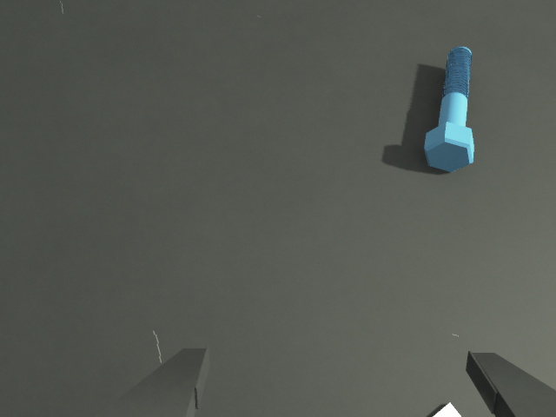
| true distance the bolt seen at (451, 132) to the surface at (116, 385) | 0.213 metres |
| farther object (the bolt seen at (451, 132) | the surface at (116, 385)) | the bolt seen at (451, 132) |
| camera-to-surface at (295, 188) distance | 0.264 metres |
